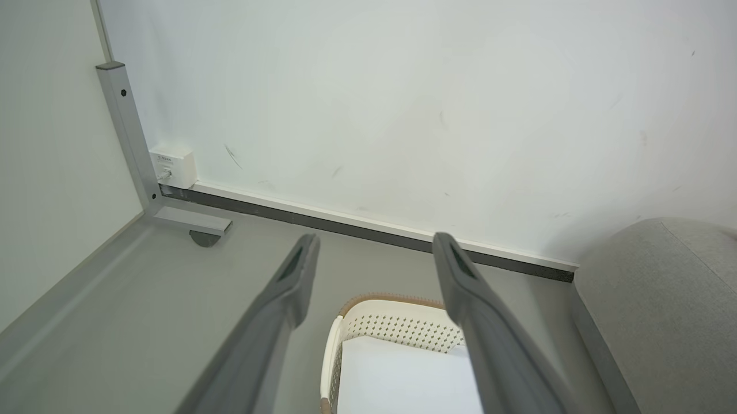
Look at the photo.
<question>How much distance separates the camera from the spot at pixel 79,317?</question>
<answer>It's roughly 49.3cm from the lens.</answer>
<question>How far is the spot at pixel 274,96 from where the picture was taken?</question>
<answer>Roughly 60.0cm.</answer>
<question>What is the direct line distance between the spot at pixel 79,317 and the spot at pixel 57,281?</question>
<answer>About 8.5cm apart.</answer>
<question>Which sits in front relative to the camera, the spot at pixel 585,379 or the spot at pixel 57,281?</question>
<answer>Looks like the spot at pixel 57,281.</answer>
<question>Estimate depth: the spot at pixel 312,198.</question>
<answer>About 75.1cm from the camera.</answer>
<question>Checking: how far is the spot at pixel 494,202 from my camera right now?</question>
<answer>Somewhere near 70.0cm.</answer>
